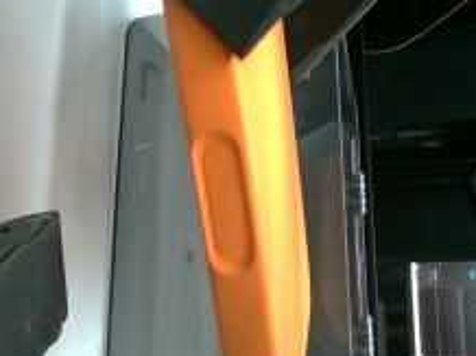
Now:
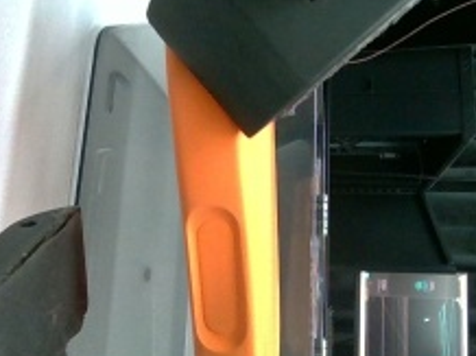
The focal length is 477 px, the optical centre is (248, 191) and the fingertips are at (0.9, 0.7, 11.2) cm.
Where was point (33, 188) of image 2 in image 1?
[76, 186]
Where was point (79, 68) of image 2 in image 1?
[112, 61]
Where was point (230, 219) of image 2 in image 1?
[231, 143]
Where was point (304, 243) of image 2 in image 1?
[338, 218]
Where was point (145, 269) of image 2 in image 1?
[187, 253]
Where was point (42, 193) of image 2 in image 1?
[84, 191]
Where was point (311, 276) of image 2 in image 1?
[349, 252]
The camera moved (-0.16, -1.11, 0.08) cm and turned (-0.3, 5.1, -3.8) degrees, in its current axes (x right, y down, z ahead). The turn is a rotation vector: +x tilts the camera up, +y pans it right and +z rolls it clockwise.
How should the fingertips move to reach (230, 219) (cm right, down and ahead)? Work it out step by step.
Match in image 1: (231, 143)
Lens distortion: small
Corrected for the turn = (231, 143) rotated by (0.3, -5.1, 3.8) degrees = (192, 138)
Shift in y = 138 − 219 = -81 px
Pixels from centre = 138 − 191 = -53 px
Depth = (focal length × move down − pixels from centre × move ahead) ÷ shift = (477 × (-1.11) − (-53) × 0.08) ÷ (-81) = (-529.47 − (-4.24)) ÷ (-81) = -525.23 ÷ (-81) = 6.5 cm
Right of the camera = (x − centre x) × depth ÷ focal length = (230 − 248) × 6.5 ÷ 477 = -0.2 cm
Down from the camera = (y − centre y) × depth ÷ focal length = (219 − 191) × 6.5 ÷ 477 = 0.4 cm
Offset = (right, down, depth) − fingertips = (-0.2, 0.4, 6.5) − (0.9, 0.7, 11.2) = (-1.1, -0.3, -4.7) cm
Between the fingers? maybe
